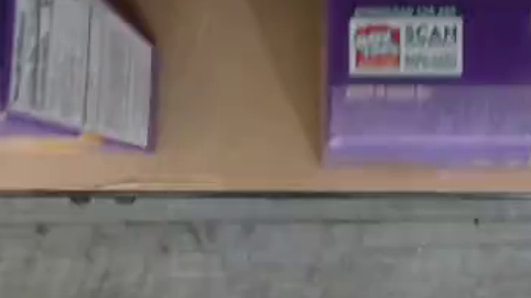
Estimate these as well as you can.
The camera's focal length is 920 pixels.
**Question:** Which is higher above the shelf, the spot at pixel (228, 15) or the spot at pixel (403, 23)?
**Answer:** the spot at pixel (403, 23)

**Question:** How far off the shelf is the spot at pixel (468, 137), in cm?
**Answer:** 20.1cm

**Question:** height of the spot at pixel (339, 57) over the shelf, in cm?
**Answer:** 20.0cm

